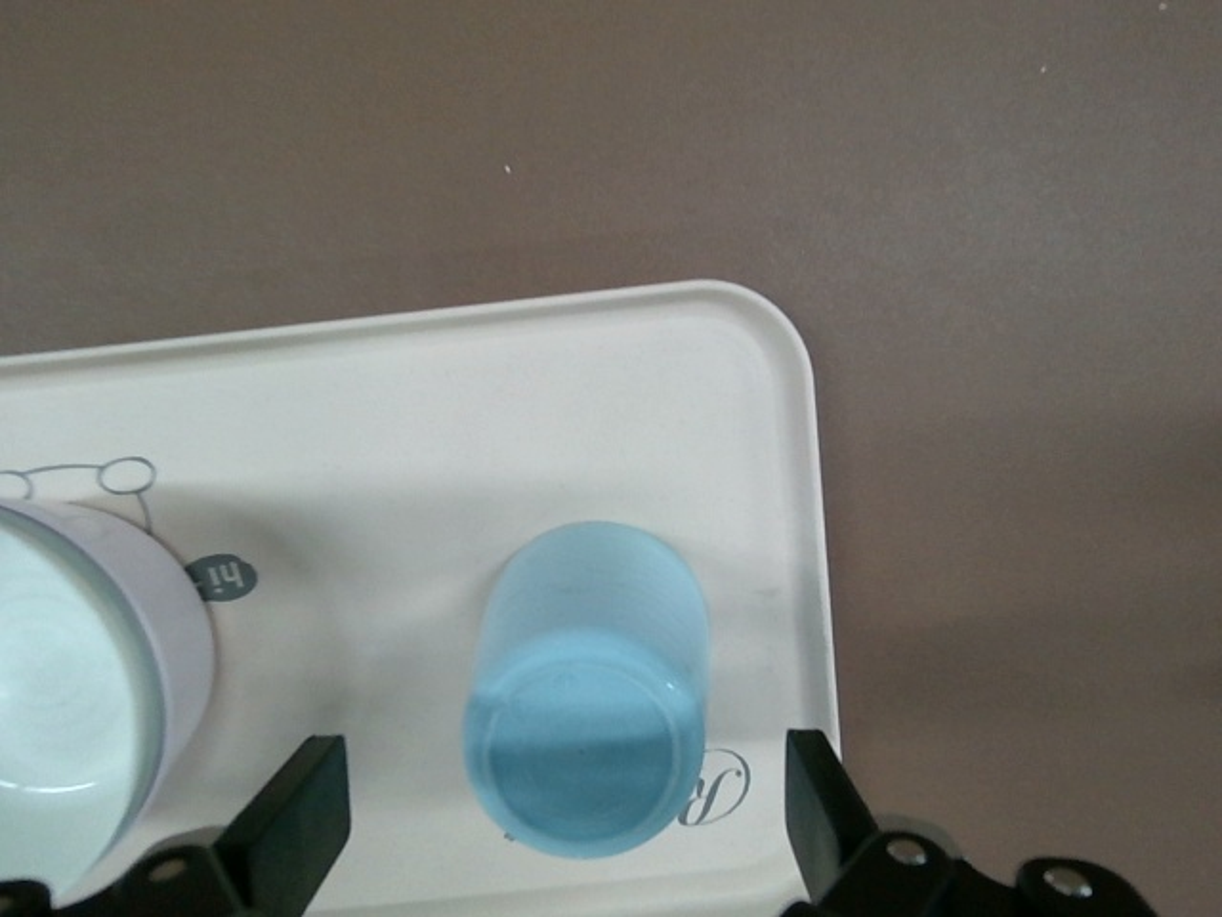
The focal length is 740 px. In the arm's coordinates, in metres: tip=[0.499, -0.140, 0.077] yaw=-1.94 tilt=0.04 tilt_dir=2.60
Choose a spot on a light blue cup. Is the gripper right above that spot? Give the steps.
Light blue cup: at (583, 730)
Where the gripper would land: (570, 746)
Offset right in the picture ≈ 0.003 m
Offset up in the picture ≈ 0.006 m
Picture right, in the arm's axes = (cos(yaw), sin(yaw)) = (cos(-1.94), sin(-1.94)) = (-0.361, -0.933)
Picture up, in the arm's axes = (-sin(yaw), cos(yaw)) = (0.933, -0.361)
Move = offset right × picture right + offset up × picture up = 0.003 × (-0.361, -0.933) + 0.006 × (0.933, -0.361) = (0.005, -0.005) m
Goal = tip + move = (0.499, -0.140) + (0.005, -0.005) = (0.504, -0.145) m
Distance to move = √(0.005² + (-0.005)²) = 0.007 m
Lined up (within 0.02 m)? 0.007 < 0.02, so yes
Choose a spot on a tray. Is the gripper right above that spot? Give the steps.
Tray: at (346, 476)
Where the gripper would land: (570, 746)
Offset right in the picture ≈ -0.078 m
Offset up in the picture ≈ 0.050 m
Picture right, in the arm's axes = (cos(yaw), sin(yaw)) = (cos(-1.94), sin(-1.94)) = (-0.361, -0.933)
Picture up, in the arm's axes = (-sin(yaw), cos(yaw)) = (0.933, -0.361)
Move = offset right × picture right + offset up × picture up = -0.078 × (-0.361, -0.933) + 0.050 × (0.933, -0.361) = (0.075, 0.055) m
Goal = tip + move = (0.499, -0.140) + (0.075, 0.055) = (0.574, -0.085) m
Distance to move = √(0.075² + 0.055²) = 0.093 m
Lined up (within 0.02 m)? 0.093 ≥ 0.02, so no
